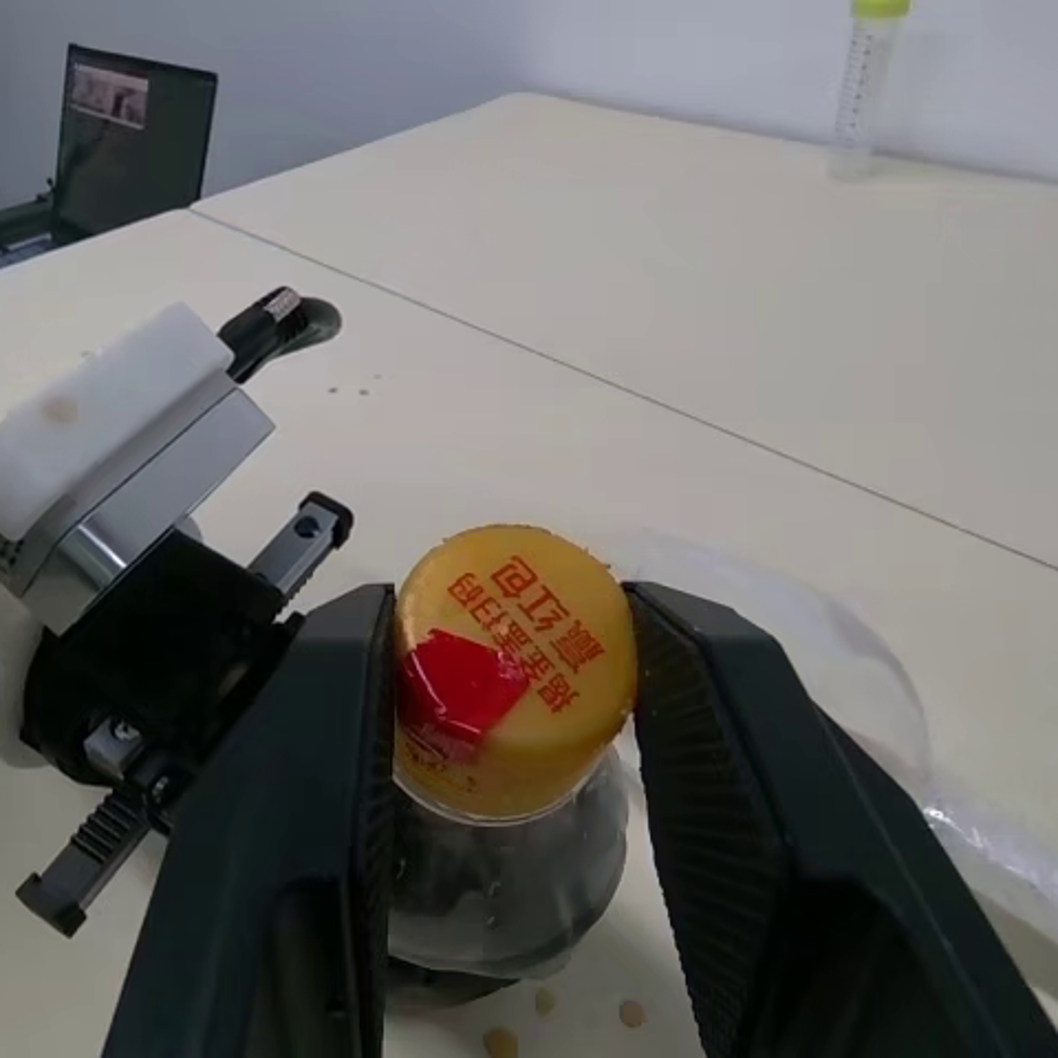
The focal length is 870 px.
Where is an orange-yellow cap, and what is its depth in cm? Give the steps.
Location: (514, 640)
Endpoints: (516, 527), (516, 816)
Apparent span = 816 - 527 = 289 px
Physical span ≈ 3.1 cm
Depth = focal length × physical span / apparent span = 870 × 3.1 / 289 = 9.3 cm
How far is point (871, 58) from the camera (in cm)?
53.1
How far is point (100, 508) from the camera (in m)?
0.124
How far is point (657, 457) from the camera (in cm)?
36.0
